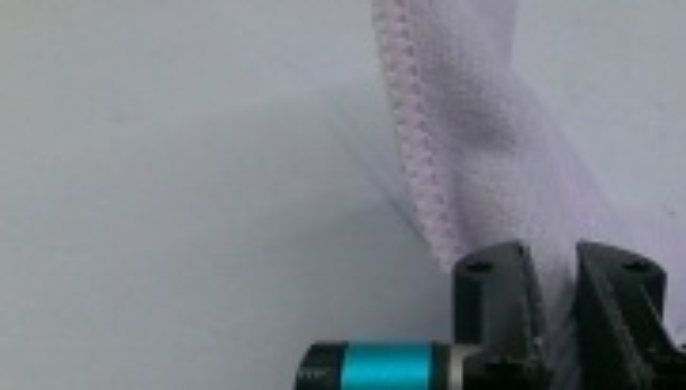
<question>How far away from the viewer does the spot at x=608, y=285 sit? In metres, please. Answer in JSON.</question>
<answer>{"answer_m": 0.090}</answer>
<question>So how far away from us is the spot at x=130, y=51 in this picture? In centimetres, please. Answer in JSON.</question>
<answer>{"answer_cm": 20.1}</answer>
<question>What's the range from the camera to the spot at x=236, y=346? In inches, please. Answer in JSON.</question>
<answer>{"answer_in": 5.8}</answer>
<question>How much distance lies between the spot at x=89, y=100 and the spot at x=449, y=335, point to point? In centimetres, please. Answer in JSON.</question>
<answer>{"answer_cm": 9.3}</answer>
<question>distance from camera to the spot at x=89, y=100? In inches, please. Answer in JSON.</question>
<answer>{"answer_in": 7.4}</answer>
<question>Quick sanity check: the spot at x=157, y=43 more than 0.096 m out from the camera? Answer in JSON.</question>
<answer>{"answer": true}</answer>
